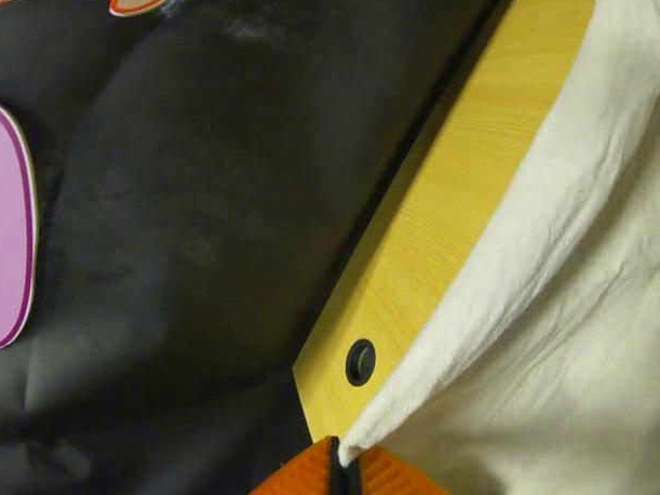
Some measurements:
Along the camera's viewing axis, the spot at (293, 391) is fifty-one centimetres out.
Of the spot at (241, 80) and the spot at (170, 340), the camera is closer to the spot at (241, 80).
The picture puts the spot at (242, 410) at a depth of forty-six centimetres.
From the viewpoint of this photo, the spot at (526, 48) is thirty centimetres away.
